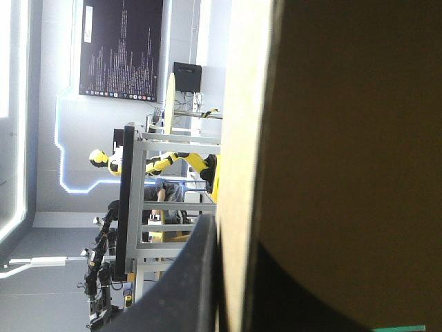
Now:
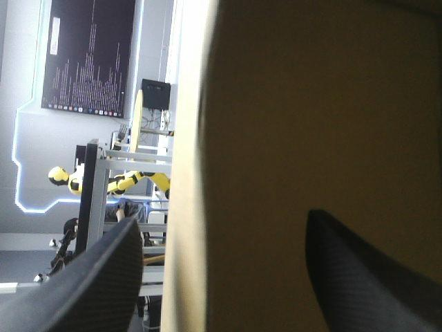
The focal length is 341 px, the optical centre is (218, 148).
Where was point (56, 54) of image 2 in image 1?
[90, 42]
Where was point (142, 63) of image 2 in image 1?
[173, 47]
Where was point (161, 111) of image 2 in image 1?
[193, 94]
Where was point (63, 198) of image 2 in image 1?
[104, 179]
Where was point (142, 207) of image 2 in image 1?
[178, 187]
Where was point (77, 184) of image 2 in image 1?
[116, 165]
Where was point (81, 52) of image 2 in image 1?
[114, 38]
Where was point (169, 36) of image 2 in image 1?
[199, 17]
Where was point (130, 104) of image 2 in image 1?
[162, 87]
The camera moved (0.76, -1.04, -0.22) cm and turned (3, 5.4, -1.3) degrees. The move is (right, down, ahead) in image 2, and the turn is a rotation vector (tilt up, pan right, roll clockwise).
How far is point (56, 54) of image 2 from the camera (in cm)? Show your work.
In image 1: (90, 42)
Lens distortion: small
Corrected for the turn = (90, 42) rotated by (-3, -5.4, 1.3) degrees = (57, 54)
Shift in x = 57 − 56 = 1 px, too small to triangulate
Depth by eye ≈ 401.4 cm
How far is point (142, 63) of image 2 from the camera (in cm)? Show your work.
In image 1: (173, 47)
Lens distortion: small
Corrected for the turn = (173, 47) rotated by (-3, -5.4, 1.3) degrees = (143, 63)
Shift in x = 143 − 142 = 1 px, too small to triangulate
Depth by eye ≈ 432.0 cm
